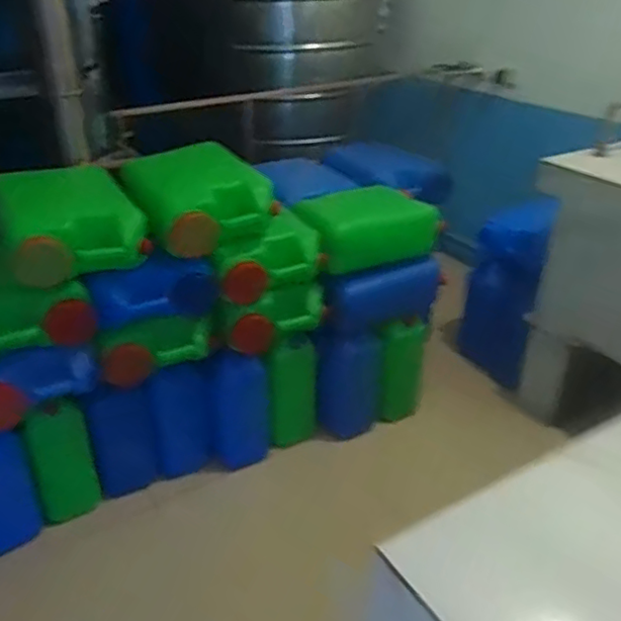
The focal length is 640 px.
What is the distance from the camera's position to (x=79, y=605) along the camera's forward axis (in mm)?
1594

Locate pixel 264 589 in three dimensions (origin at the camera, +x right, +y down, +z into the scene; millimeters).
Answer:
(-105, 633, 1457)

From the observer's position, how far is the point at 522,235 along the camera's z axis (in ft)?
7.237

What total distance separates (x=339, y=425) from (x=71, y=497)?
2.817ft

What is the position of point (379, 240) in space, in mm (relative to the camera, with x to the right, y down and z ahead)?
(206, -210, 1911)

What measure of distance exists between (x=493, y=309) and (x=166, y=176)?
128.8 centimetres

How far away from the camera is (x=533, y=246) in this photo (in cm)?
217.2

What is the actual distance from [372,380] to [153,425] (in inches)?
28.24

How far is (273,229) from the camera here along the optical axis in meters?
1.724

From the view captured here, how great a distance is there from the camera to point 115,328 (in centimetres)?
164.5

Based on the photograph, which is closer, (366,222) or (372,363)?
(366,222)

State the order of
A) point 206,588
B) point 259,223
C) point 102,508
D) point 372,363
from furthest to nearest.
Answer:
point 372,363, point 102,508, point 259,223, point 206,588

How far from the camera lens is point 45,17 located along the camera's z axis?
1.606m

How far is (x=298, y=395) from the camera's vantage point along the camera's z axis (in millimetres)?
2011

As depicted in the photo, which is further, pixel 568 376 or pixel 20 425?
pixel 568 376

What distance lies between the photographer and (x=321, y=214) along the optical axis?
1.818 meters

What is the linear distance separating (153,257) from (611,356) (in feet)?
4.789

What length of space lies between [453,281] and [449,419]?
0.779m

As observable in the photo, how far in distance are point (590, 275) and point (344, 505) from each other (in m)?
1.118

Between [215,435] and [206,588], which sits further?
[215,435]

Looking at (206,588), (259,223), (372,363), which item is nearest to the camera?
(206,588)

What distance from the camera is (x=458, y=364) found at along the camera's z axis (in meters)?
2.577

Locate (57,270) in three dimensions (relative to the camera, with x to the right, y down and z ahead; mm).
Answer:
(-604, -95, 1505)
